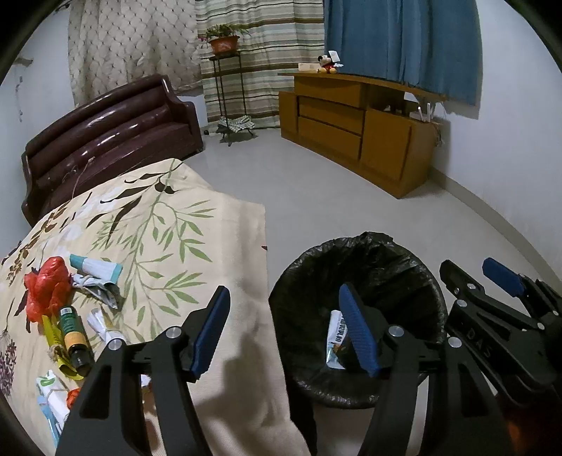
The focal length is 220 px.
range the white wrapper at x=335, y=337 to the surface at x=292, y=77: 232.9cm
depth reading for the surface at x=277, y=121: 216.6cm
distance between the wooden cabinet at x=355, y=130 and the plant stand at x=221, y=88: 149.9cm
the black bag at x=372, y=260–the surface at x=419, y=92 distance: 111.1cm
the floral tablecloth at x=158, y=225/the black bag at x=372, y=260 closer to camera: The floral tablecloth
